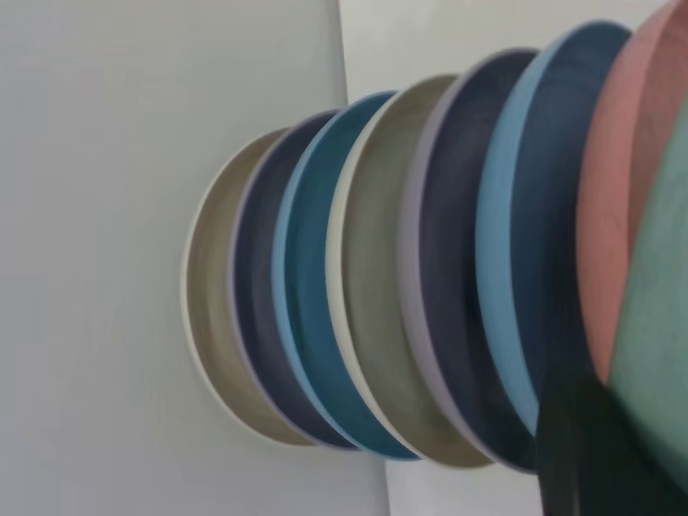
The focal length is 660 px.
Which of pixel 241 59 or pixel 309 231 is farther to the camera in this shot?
pixel 241 59

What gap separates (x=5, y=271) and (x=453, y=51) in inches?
12.13

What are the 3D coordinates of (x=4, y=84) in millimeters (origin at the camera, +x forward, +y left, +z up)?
(315, 164, 86)

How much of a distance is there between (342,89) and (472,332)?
33.2 centimetres

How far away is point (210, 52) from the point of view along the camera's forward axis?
0.402 metres

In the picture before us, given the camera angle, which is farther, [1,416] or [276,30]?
[276,30]

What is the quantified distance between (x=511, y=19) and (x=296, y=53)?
14.7cm

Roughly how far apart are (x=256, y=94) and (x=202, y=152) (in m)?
0.065

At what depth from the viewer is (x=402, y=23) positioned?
47.4 centimetres

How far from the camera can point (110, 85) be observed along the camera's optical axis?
35.4 cm

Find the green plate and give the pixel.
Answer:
(662,323)

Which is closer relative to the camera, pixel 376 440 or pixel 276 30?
pixel 376 440

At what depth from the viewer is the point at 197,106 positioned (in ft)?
1.282

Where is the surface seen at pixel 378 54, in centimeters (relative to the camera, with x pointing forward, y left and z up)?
(48.9, -2.0, 15.7)

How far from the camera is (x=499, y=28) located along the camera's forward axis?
428 mm

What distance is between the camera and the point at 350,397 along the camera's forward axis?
255mm

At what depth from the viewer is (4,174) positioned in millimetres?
311

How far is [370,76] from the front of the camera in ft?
1.626
